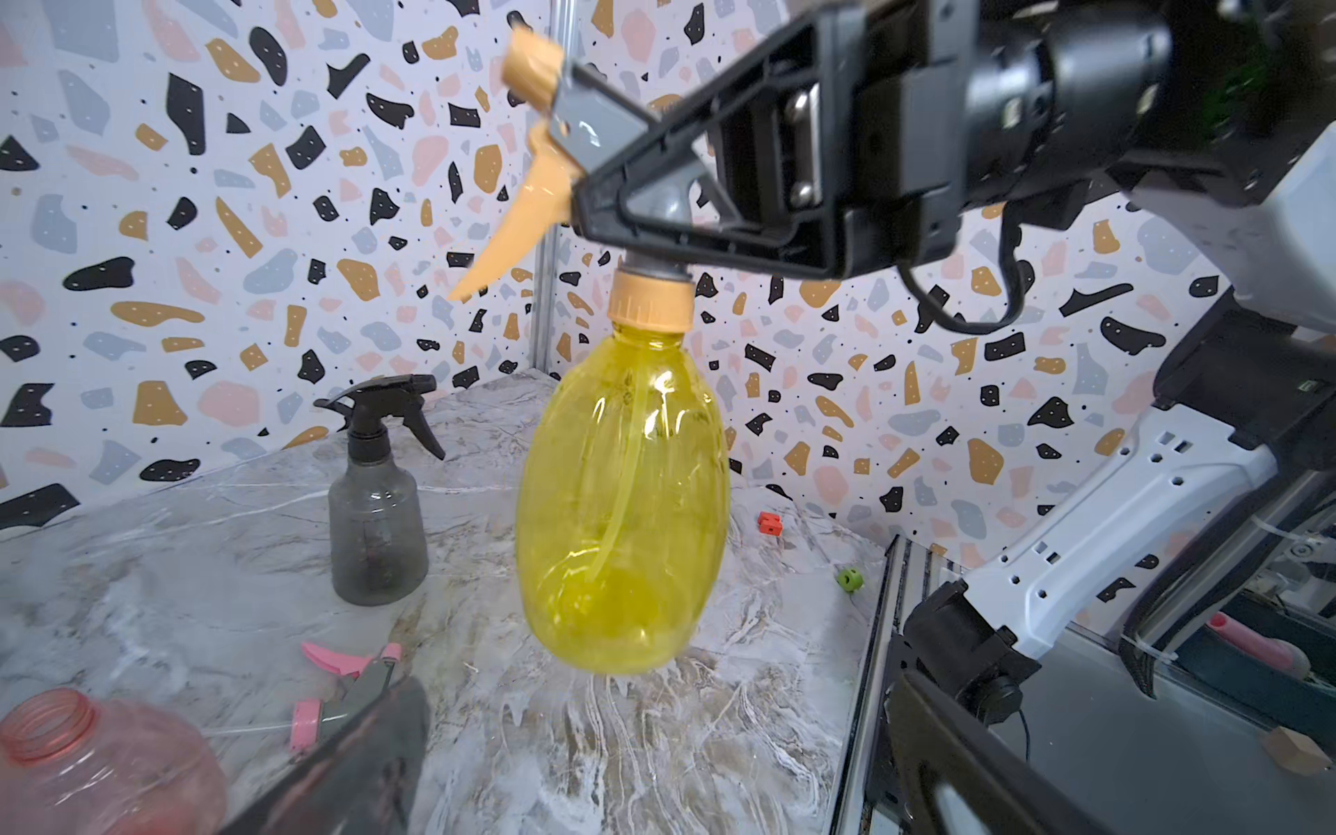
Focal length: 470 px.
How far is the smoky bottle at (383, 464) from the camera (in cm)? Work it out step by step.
Real span ≈ 19.6 cm
Opposite edges: (375, 378), (396, 601)
Span in pixels = √((396 - 375)² + (601 - 378)²) = 224 px
Depth = focal length × real span / span in pixels = 470 × 19.6 / 224 = 41.1 cm
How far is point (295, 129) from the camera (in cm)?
49.5
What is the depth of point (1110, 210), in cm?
49.6
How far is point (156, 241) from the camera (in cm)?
43.7
